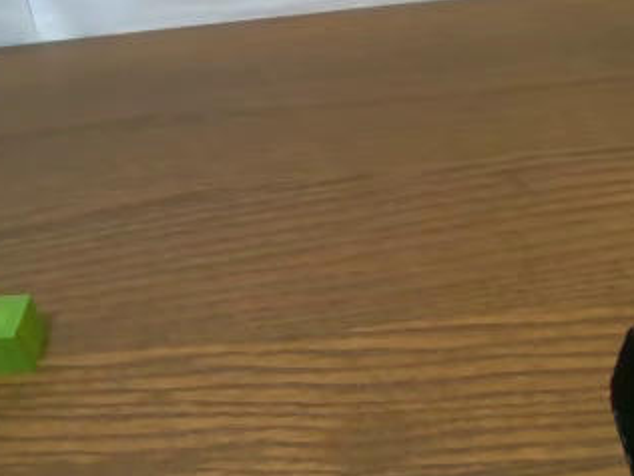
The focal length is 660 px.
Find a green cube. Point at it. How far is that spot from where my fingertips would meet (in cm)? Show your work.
Where the fingertips would meet: at (296, 352), depth: about 9.8 cm
Green cube: at (7, 332), depth: about 29.6 cm
Forward = object depth - fingertip depth = 29.6 - 9.8 = 19.8 cm
Right of the fingertips: about -13.0 cm
Down from the fingertips: about 5.0 cm
Straight-line distance = sqrt(forward^2 + right^2 + down^2) = sqrt(19.8^2 + (-13.0)^2 + 5.0^2) = 24.2 cm
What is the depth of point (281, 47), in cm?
56.3
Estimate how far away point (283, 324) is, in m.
0.319
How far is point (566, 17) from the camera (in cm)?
56.2
